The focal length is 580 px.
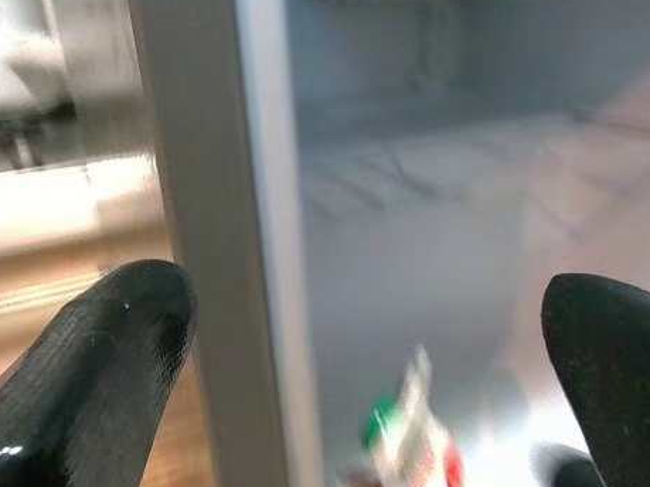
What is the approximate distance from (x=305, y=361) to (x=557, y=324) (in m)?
0.095

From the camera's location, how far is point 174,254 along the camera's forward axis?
0.460 feet

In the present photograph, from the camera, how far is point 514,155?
1.273 ft

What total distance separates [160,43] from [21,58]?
70.1 cm

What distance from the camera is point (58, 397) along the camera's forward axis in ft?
0.198

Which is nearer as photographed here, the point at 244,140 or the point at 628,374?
the point at 628,374

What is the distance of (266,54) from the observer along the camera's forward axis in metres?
0.135

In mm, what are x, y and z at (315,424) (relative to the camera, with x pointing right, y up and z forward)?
(-3, -59, 188)

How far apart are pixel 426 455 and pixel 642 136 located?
29.1cm

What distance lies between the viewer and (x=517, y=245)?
49.4 cm

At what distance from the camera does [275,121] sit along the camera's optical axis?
0.464ft

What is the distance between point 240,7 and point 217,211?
0.155 feet

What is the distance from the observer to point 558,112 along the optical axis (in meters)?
0.470

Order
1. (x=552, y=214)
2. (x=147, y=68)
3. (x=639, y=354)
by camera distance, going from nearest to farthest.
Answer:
(x=639, y=354), (x=147, y=68), (x=552, y=214)

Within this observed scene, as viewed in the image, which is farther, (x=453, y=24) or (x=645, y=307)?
(x=453, y=24)

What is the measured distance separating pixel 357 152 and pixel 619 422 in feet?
1.083

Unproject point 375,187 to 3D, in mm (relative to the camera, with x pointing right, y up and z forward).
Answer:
(31, 33, 345)

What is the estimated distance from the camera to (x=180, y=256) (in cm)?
14.0

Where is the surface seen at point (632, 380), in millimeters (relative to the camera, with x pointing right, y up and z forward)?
(40, -18, 75)

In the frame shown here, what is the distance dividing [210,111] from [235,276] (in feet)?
0.141

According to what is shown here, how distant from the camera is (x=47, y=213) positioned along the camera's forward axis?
1.694 ft

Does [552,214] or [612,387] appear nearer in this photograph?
[612,387]

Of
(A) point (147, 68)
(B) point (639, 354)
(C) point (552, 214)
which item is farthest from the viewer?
(C) point (552, 214)
